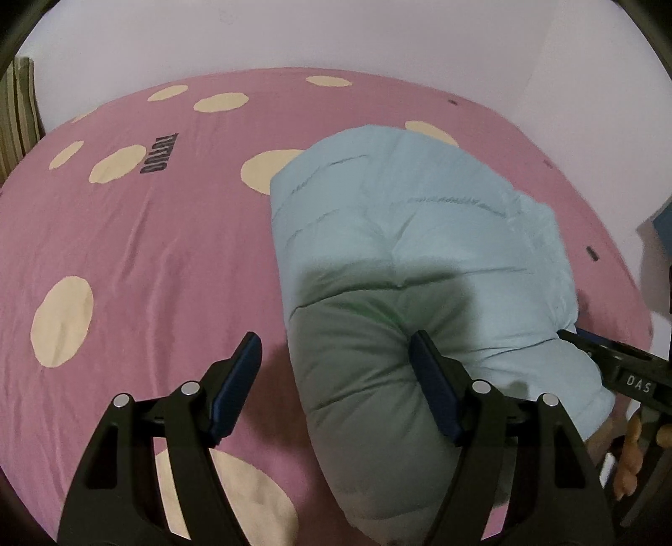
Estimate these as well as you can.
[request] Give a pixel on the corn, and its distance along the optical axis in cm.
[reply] no corn visible
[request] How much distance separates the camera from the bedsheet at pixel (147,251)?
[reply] about 19.1 centimeters
